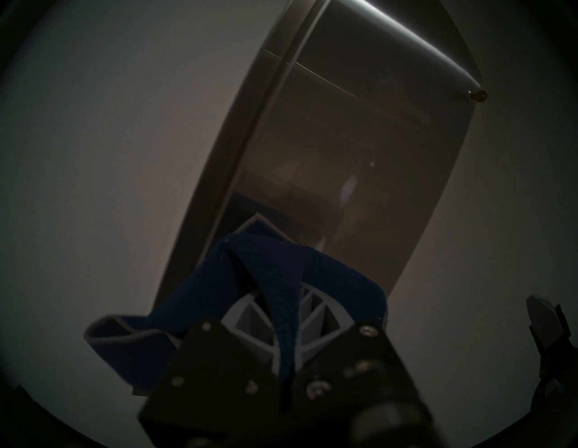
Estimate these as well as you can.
Would you say the spot at pixel (446, 145) sits under 72 centimeters away from the camera? Yes or no?
yes
Tell me the distance from the viewpoint to the spot at pixel (138, 33).
14.5 centimeters
Of the spot at pixel (427, 382) and the spot at pixel (377, 210), which sits deeper in the scene?
the spot at pixel (427, 382)
Is the spot at pixel (130, 131) out past 9.5 centimeters from the camera? Yes or no?
yes
Please determine whether the spot at pixel (427, 355) is closer to the camera than the spot at pixel (213, 290). Yes or no?
no
Measure how far the spot at pixel (138, 33) and the spot at pixel (377, 210) are from each other.
30.8 centimeters
